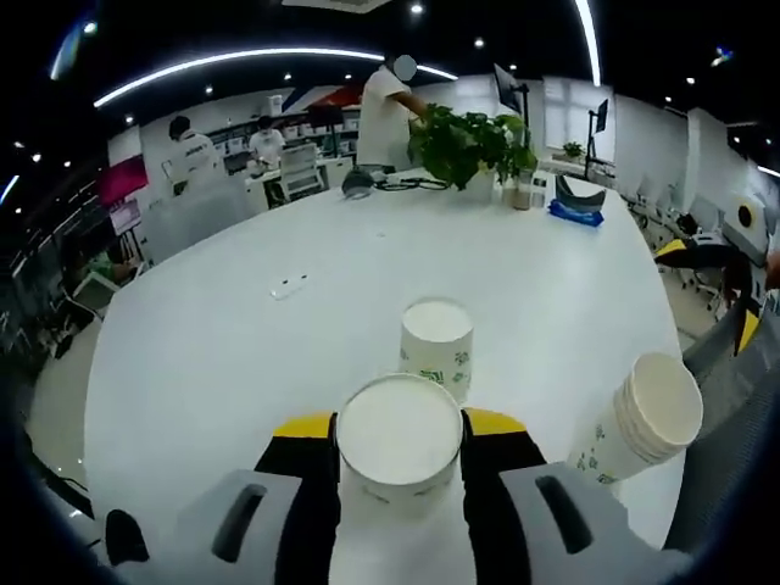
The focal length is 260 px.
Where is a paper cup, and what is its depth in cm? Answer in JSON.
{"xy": [436, 332], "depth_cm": 17.4}
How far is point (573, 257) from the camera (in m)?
0.420
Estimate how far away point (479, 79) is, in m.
4.075
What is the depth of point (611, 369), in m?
0.206
